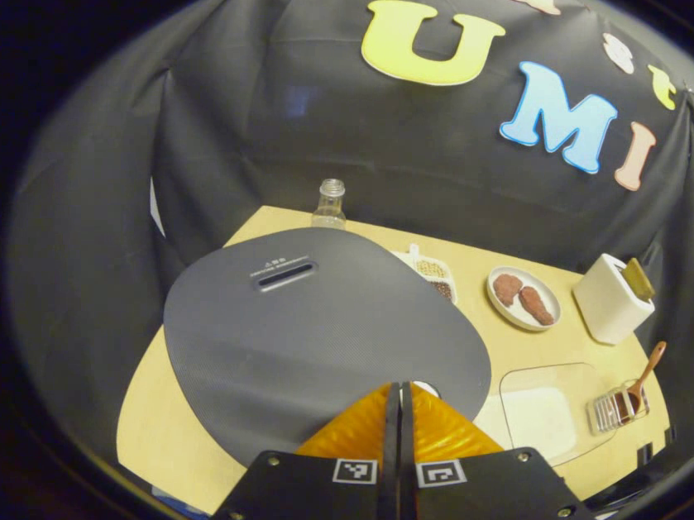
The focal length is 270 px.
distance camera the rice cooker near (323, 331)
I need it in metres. 0.171 m
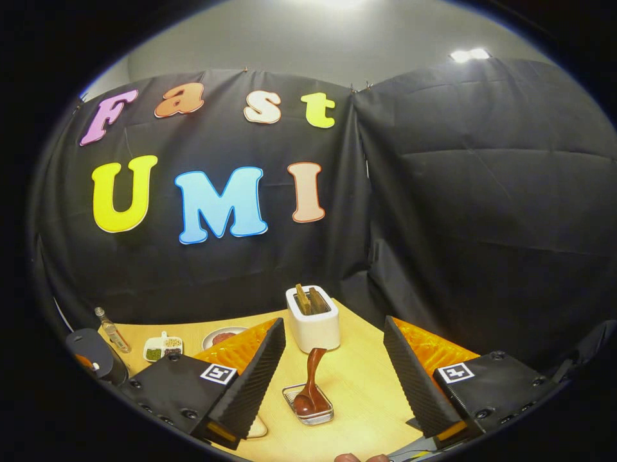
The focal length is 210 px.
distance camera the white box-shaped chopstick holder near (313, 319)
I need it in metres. 0.486 m
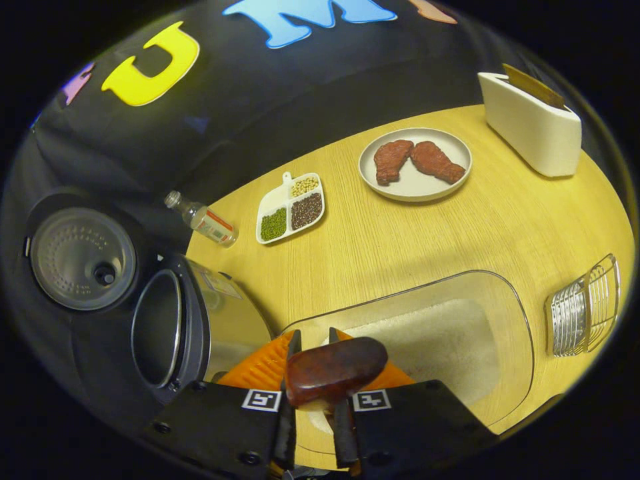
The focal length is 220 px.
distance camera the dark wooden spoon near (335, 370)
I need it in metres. 0.061 m
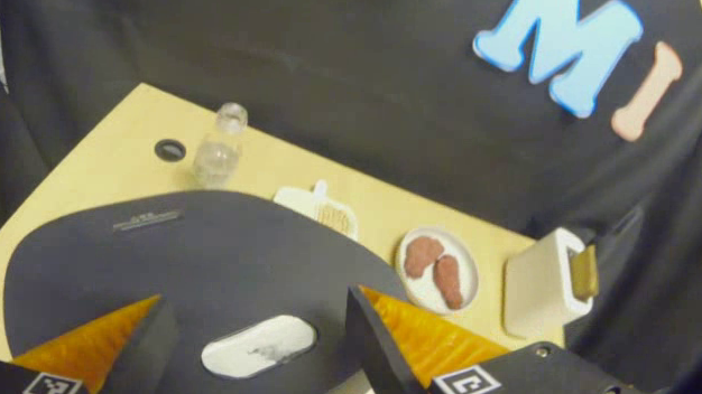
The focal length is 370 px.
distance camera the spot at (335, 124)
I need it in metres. 0.751 m
